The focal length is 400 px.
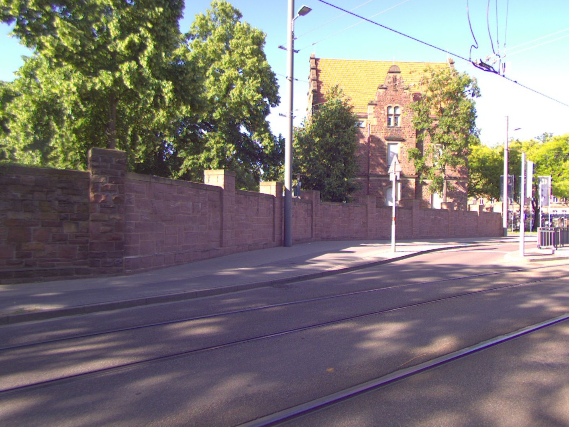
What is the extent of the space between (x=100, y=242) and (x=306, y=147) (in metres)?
18.8

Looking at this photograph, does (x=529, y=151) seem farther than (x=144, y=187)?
Yes

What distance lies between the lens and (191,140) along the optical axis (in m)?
34.0

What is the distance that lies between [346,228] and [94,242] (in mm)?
16371

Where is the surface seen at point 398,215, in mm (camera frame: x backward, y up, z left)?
(-26579, -167, -7747)

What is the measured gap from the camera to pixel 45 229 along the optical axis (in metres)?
8.42

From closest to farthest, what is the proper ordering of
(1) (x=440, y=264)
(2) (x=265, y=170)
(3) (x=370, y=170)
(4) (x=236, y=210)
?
(1) (x=440, y=264) < (4) (x=236, y=210) < (2) (x=265, y=170) < (3) (x=370, y=170)

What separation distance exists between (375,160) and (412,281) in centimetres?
3515

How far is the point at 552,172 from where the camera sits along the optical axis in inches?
1990

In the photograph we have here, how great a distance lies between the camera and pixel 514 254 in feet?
49.5

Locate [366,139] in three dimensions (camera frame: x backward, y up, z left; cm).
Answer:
(-4378, 782, -905)

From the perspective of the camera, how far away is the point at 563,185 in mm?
45528

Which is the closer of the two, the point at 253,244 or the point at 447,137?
the point at 253,244

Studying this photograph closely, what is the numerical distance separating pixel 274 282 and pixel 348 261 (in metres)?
3.96

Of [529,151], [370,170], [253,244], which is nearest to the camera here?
[253,244]

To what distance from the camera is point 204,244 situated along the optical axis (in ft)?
39.8

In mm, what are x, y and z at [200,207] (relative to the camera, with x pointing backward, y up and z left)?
(-11980, 159, 2531)

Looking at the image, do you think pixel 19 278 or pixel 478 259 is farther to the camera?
pixel 478 259

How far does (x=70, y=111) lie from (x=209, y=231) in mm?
7658

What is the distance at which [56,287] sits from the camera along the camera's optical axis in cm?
756

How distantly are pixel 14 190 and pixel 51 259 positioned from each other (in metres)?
1.53

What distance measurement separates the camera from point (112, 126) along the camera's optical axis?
20.0 metres

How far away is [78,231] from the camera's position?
28.7 feet
